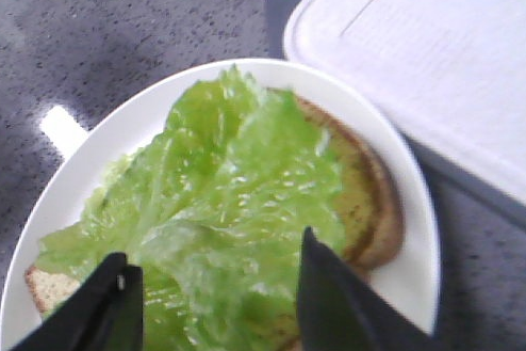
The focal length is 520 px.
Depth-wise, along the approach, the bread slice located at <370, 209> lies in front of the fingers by 5.2 cm.
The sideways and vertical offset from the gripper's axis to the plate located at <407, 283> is 6.1 cm right and 3.0 cm down.
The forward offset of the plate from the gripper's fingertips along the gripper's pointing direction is 4.4 cm.
